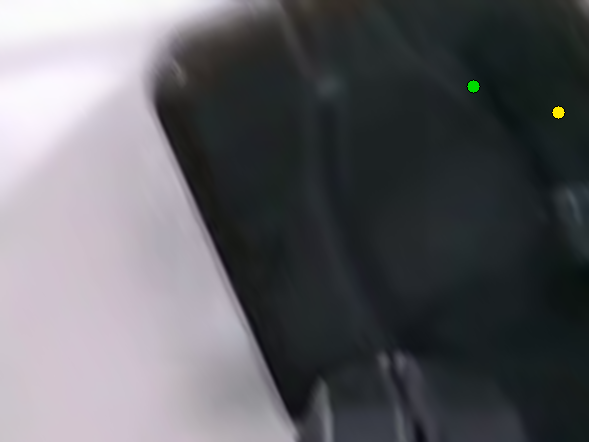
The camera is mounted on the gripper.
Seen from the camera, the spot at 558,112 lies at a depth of 13.2 cm.
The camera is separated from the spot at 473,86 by 13.6 cm.
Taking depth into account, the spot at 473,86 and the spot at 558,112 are 1.3 cm apart.
